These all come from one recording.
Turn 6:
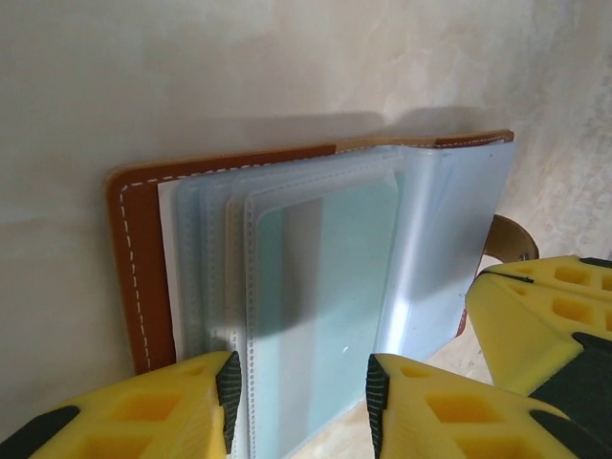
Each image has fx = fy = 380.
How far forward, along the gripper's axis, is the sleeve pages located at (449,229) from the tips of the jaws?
0.060 meters

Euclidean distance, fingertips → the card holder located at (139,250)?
0.049 meters

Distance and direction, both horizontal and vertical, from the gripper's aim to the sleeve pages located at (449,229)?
0.056 meters to the right; 0.010 meters up

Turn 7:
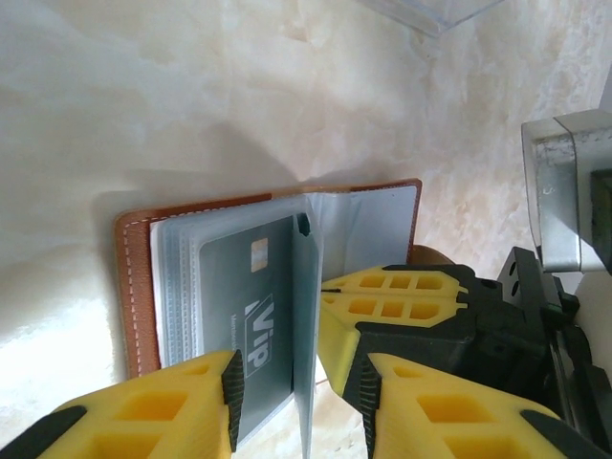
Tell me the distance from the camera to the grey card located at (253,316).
0.142 meters

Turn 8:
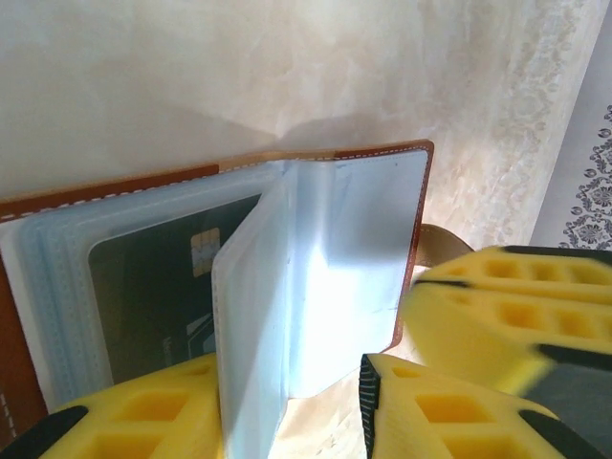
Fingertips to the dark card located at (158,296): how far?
0.039 meters

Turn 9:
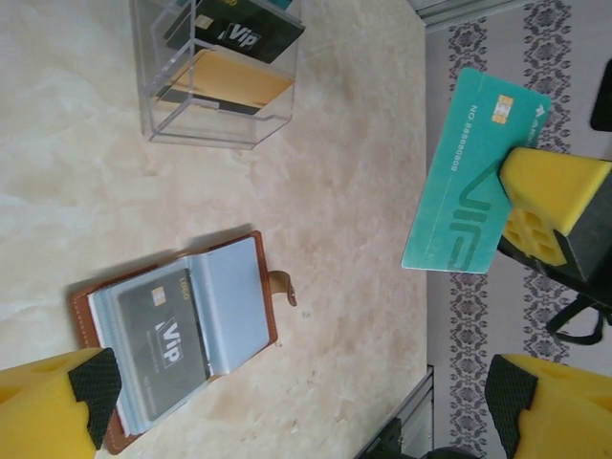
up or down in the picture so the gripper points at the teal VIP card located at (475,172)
Up

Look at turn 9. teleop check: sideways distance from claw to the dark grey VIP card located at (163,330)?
0.090 meters to the left

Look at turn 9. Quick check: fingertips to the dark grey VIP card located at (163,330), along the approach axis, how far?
0.121 meters

